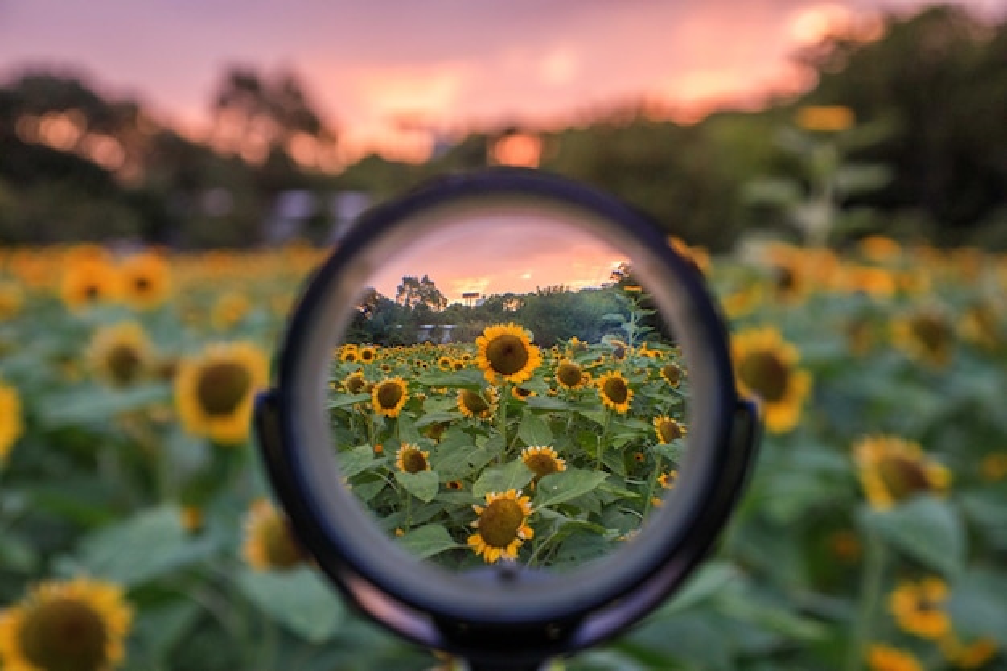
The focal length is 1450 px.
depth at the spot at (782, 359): 2.048 m
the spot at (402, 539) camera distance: 0.628 m
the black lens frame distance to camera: 0.606 m
